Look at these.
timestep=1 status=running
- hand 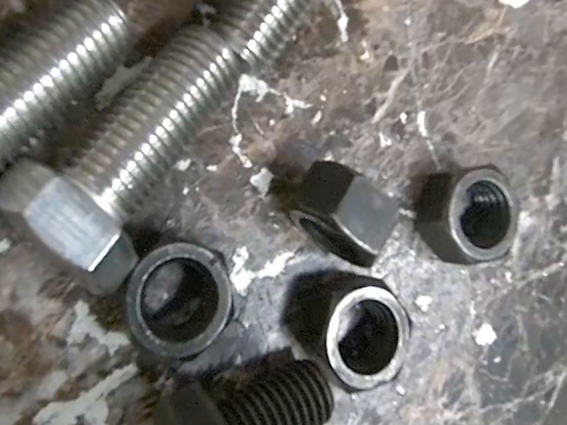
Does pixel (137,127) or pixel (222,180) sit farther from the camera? pixel (222,180)
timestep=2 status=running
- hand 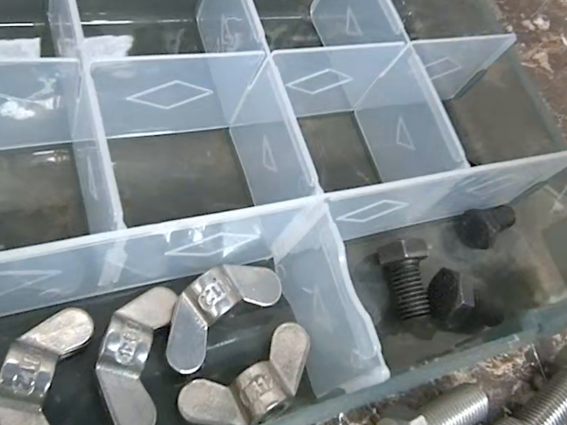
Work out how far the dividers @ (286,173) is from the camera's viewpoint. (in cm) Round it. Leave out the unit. 24
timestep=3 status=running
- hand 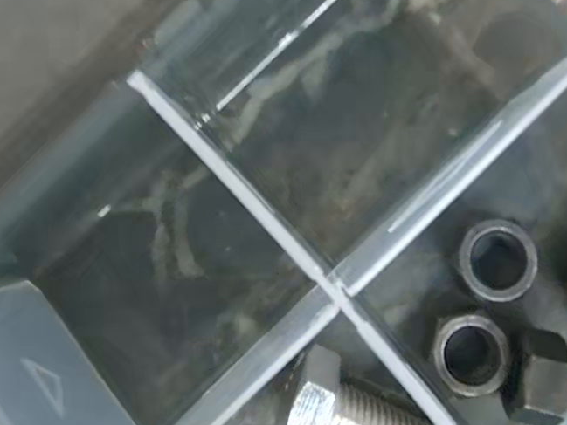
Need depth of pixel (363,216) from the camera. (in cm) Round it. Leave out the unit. 18
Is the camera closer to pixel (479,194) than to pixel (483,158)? No
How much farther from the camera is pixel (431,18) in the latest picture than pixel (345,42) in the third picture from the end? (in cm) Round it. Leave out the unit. 4
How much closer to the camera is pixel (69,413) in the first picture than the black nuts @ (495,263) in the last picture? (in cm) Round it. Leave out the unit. 5
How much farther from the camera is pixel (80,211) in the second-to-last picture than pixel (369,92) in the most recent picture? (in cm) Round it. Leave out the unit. 6
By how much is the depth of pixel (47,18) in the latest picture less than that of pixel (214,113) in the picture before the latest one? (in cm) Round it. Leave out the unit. 8
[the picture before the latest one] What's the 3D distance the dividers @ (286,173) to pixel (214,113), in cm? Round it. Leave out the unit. 5
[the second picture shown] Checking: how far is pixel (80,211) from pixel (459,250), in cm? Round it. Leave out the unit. 18
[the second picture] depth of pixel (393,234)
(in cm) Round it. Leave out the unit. 29
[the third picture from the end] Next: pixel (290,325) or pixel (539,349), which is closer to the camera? pixel (290,325)
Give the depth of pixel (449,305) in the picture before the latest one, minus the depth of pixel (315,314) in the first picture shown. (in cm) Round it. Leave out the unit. 14
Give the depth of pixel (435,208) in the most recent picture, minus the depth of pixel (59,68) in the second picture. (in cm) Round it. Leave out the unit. -8
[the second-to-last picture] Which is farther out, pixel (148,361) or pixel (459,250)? pixel (459,250)
